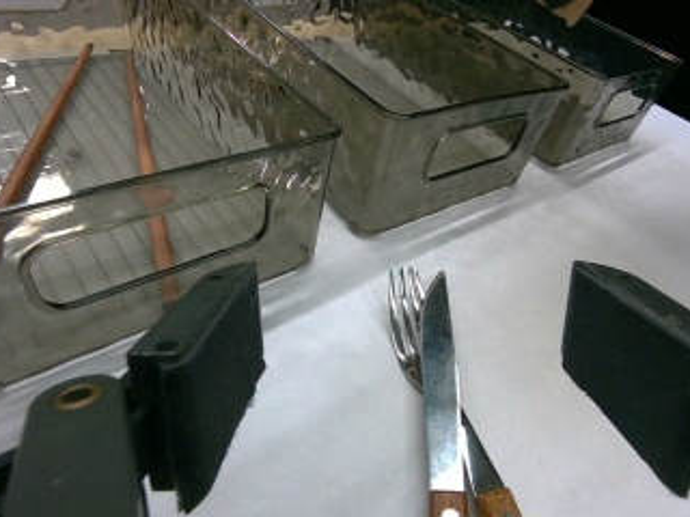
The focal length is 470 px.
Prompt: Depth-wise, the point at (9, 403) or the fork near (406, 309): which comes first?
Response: point at (9, 403)

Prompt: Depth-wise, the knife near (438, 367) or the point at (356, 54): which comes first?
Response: knife near (438, 367)

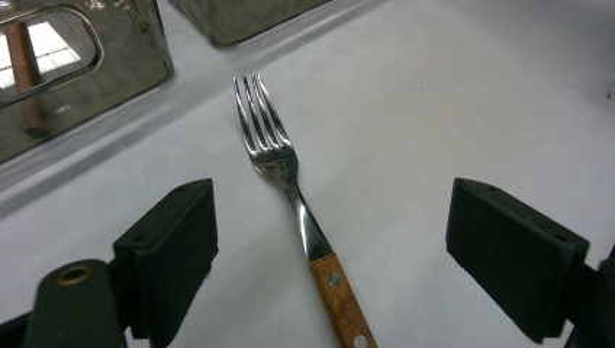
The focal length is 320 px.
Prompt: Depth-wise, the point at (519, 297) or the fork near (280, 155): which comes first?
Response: point at (519, 297)

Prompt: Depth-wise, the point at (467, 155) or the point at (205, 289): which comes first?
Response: point at (205, 289)

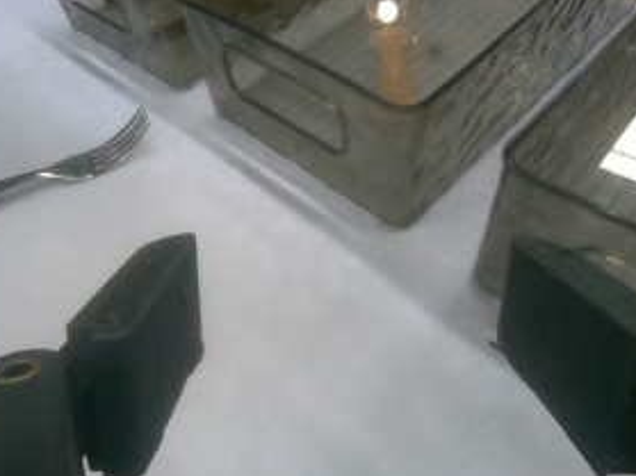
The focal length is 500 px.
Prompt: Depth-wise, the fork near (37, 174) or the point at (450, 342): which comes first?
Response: point at (450, 342)

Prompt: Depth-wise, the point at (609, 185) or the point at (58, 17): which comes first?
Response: point at (609, 185)

